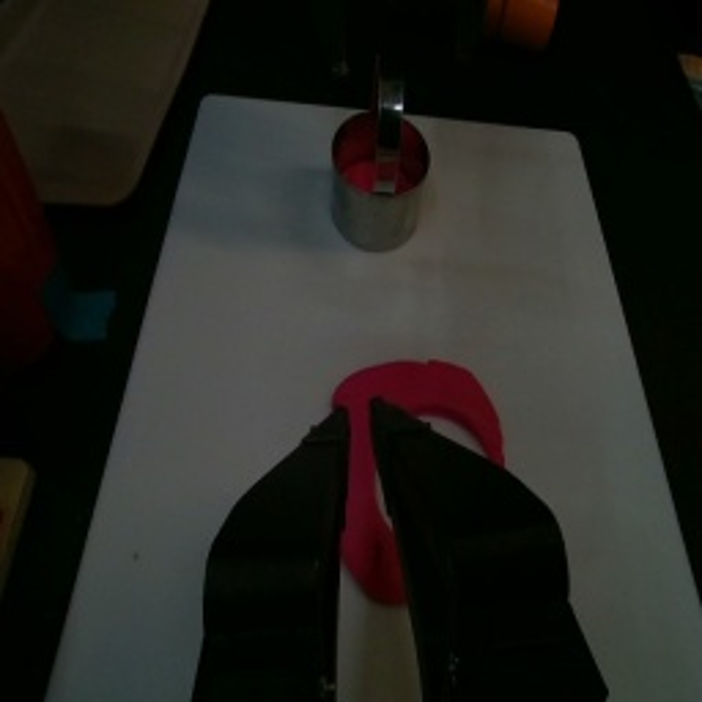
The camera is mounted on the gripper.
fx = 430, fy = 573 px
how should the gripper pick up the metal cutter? close the jaws on the handle arching over its top and lift it straight up.
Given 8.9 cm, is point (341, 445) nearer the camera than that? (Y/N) N
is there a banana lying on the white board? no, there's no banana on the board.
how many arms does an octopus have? an octopus has eight arms.
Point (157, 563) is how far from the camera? around 18.6 cm
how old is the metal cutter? can't tell from the photo
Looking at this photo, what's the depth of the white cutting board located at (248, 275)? around 25.3 cm
